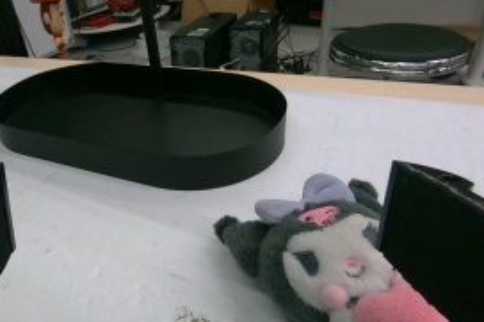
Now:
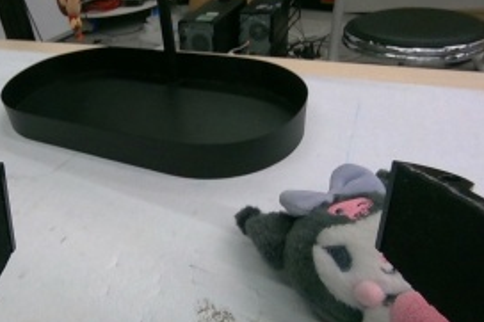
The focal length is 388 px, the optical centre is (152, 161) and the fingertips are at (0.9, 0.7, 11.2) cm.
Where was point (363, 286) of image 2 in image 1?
[328, 289]
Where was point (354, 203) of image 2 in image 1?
[323, 211]
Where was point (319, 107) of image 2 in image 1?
[299, 120]
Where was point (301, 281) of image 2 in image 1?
[273, 287]
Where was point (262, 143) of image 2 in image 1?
[242, 155]
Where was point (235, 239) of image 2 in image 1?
[214, 248]
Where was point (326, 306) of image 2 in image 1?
[297, 311]
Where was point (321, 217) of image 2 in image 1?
[291, 225]
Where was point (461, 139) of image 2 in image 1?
[434, 149]
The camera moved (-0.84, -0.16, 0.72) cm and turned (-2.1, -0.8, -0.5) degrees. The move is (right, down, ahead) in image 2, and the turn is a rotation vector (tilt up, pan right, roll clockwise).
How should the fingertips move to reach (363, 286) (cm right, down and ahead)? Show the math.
Same point in image 1: (328, 289)
Lens distortion: small
Corrected for the turn = (328, 289) rotated by (2.1, 0.8, 0.5) degrees = (331, 276)
Disparity in x = 331 - 363 = -32 px
Pixels from centre = 331 - 152 = 179 px
Depth = (focal length * move right - pixels from centre * move ahead) / disparity = (388 * (-0.84) - 179 * 0.72) / (-32) = (-325.92 - 128.88) / (-32) = -454.8 / (-32) = 14.2 cm
Right of the camera = (x - centre x) * depth / focal length = (363 - 152) * 14.2 / 388 = 7.7 cm
Down from the camera = (y - centre y) * depth / focal length = (286 - 161) * 14.2 / 388 = 4.6 cm
Offset = (right, down, depth) - fingertips = (7.7, 4.6, 14.2) - (0.9, 0.7, 11.2) = (6.8, 3.9, 3.0) cm
If I closed now, would that point be between the fingertips? no
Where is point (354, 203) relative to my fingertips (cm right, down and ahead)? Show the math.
Same point in image 1: (323, 211)
Lens distortion: small
Corrected for the turn = (323, 211) rotated by (2.1, 0.8, 0.5) degrees = (328, 198)
Disparity in x = 328 - 354 = -26 px
Pixels from centre = 328 - 152 = 176 px
Depth = (focal length * move right - pixels from centre * move ahead) / disparity = (388 * (-0.84) - 176 * 0.72) / (-26) = (-325.92 - 126.72) / (-26) = -452.64 / (-26) = 17.4 cm
Right of the camera = (x - centre x) * depth / focal length = (354 - 152) * 17.4 / 388 = 9.1 cm
Down from the camera = (y - centre y) * depth / focal length = (203 - 161) * 17.4 / 388 = 1.9 cm
Offset = (right, down, depth) - fingertips = (9.1, 1.9, 17.4) - (0.9, 0.7, 11.2) = (8.2, 1.2, 6.2) cm
If I closed now, would that point be between the fingertips? no
